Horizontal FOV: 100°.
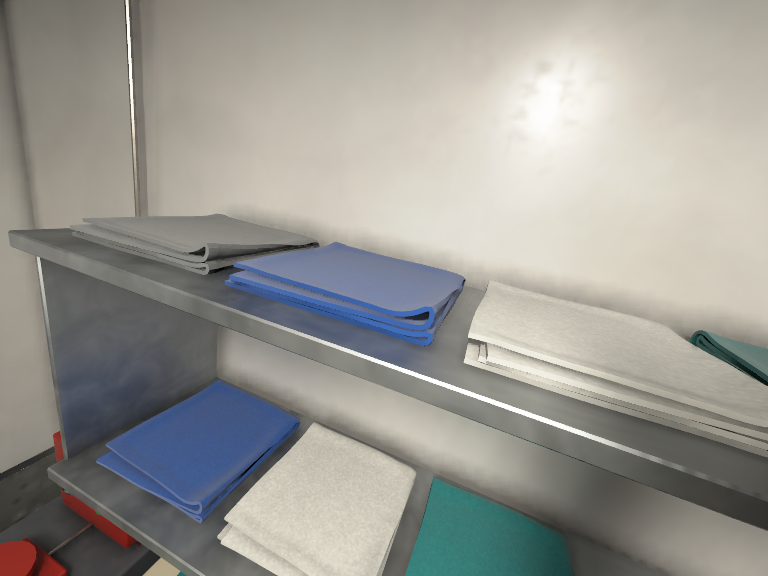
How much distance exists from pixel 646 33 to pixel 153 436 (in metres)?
0.877

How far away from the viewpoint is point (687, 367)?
0.270m

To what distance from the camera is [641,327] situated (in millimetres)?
362

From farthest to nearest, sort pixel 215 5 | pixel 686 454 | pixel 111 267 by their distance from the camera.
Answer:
pixel 215 5
pixel 111 267
pixel 686 454

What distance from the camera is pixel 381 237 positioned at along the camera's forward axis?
53.1cm

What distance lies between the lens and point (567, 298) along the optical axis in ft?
1.484

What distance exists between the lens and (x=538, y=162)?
430 millimetres

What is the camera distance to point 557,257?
1.463ft

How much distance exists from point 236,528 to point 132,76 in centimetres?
78.5

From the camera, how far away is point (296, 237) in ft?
1.684

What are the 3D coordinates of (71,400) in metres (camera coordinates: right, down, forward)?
(-0.459, 0.165, 0.475)

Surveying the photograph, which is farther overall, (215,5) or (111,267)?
(215,5)

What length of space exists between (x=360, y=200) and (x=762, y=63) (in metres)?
0.484

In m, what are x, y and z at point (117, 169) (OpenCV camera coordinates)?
(-0.592, -0.263, 0.719)

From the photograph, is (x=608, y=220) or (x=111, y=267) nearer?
(x=111, y=267)

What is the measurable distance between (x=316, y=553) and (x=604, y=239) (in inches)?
21.47

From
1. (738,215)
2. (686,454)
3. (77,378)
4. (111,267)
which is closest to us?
(686,454)

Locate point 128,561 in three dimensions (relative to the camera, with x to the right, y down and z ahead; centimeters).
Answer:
(-62.8, 67.2, 79.6)

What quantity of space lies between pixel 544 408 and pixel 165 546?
0.491 meters

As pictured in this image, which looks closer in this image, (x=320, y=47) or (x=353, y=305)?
(x=353, y=305)

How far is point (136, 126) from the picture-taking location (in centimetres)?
63.4

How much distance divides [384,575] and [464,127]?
60.5 centimetres

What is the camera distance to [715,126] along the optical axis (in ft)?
1.187
